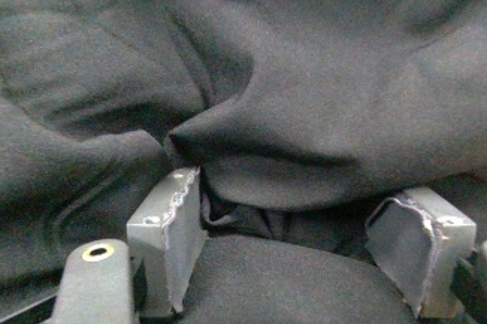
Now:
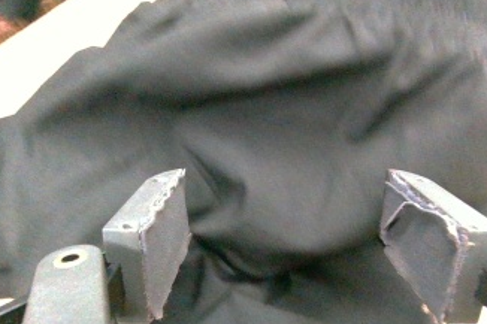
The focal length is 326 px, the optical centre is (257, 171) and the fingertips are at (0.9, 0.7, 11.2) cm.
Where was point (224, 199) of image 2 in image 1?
[223, 84]
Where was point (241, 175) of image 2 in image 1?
[250, 55]
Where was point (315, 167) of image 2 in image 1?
[358, 58]
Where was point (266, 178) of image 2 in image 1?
[285, 63]
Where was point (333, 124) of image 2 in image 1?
[393, 1]
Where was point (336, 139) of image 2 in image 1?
[394, 21]
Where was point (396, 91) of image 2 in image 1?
out of view
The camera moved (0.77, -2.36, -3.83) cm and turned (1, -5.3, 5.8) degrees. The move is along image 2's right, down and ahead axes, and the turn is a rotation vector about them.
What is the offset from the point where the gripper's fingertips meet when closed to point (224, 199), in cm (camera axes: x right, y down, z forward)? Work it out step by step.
Match in image 1: (223, 84)
Lens distortion: small
With the camera's turn undone = (223, 84) rotated by (-1, 5.3, -5.8) degrees = (245, 93)
Disparity in y = 93 − 199 = -106 px
Pixels from centre = 93 − 171 = -78 px
Depth = (focal length × move down − pixels from centre × move ahead) ÷ disparity = (326 × (-2.36) − (-78) × (-3.83)) ÷ (-106) = (-769.36 − 298.74) ÷ (-106) = -1068.1 ÷ (-106) = 10.1 cm
Right of the camera = (x − centre x) × depth ÷ focal length = (224 − 257) × 10.1 ÷ 326 = -1.0 cm
Down from the camera = (y − centre y) × depth ÷ focal length = (199 − 171) × 10.1 ÷ 326 = 0.9 cm
From the fingertips = (right, down, depth) − fingertips = (-1.0, 0.9, 10.1) − (0.9, 0.7, 11.2) = (-1.9, 0.2, -1.1) cm
Is that point where the fingertips would close? yes
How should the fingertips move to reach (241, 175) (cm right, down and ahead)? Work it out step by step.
Match in image 1: (250, 55)
Lens distortion: small
With the camera's turn undone = (250, 55) rotated by (-1, 5.3, -5.8) degrees = (269, 61)
Disparity in y = 61 − 175 = -114 px
Pixels from centre = 61 − 171 = -110 px
Depth = (focal length × move down − pixels from centre × move ahead) ÷ disparity = (326 × (-2.36) − (-110) × (-3.83)) ÷ (-114) = (-769.36 − 421.3) ÷ (-114) = -1190.66 ÷ (-114) = 10.4 cm
Right of the camera = (x − centre x) × depth ÷ focal length = (241 − 257) × 10.4 ÷ 326 = -0.5 cm
Down from the camera = (y − centre y) × depth ÷ focal length = (175 − 171) × 10.4 ÷ 326 = 0.1 cm
From the fingertips = (right, down, depth) − fingertips = (-0.5, 0.1, 10.4) − (0.9, 0.7, 11.2) = (-1.4, -0.6, -0.8) cm
Is that point where the fingertips would close? yes
